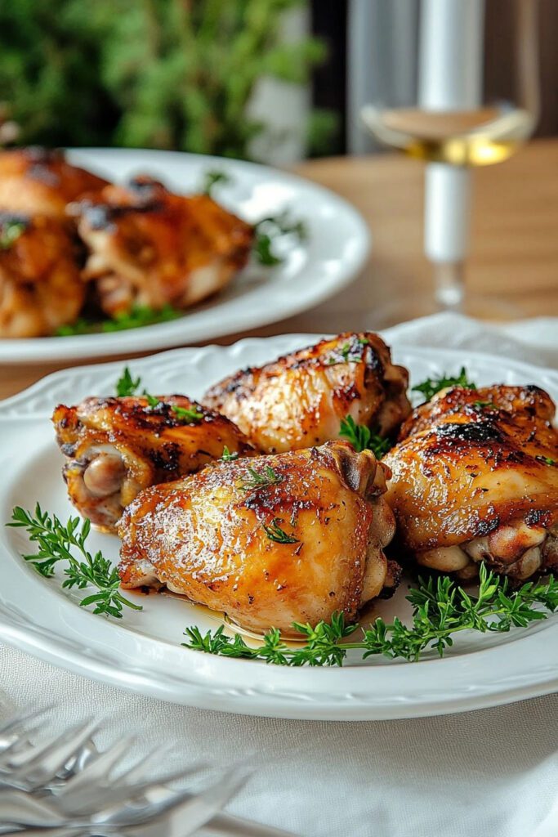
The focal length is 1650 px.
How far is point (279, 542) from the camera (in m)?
0.53
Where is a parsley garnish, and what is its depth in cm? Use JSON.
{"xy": [76, 568], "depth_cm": 57.5}
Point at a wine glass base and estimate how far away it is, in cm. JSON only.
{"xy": [431, 306], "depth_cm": 96.8}
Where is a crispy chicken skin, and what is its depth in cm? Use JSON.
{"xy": [239, 545], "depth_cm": 53.4}
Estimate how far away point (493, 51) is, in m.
0.94
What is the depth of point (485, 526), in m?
0.56
